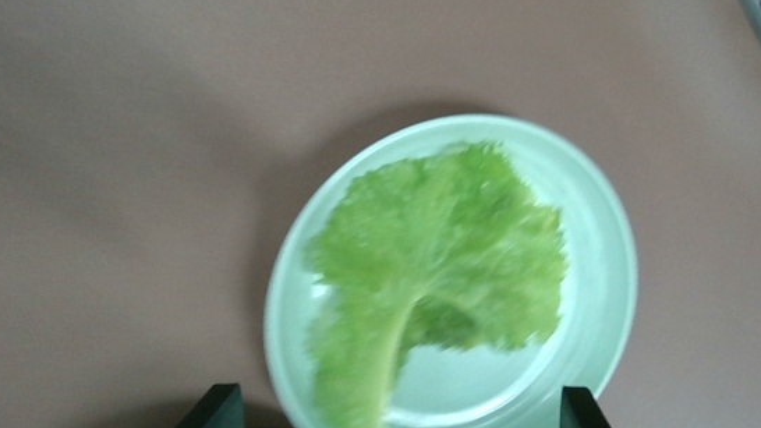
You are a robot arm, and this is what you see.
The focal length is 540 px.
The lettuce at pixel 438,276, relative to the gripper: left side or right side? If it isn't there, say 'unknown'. Right.
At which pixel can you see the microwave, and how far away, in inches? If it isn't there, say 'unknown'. unknown
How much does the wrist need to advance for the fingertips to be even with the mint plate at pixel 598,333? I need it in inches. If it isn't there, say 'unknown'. 5.8 inches.
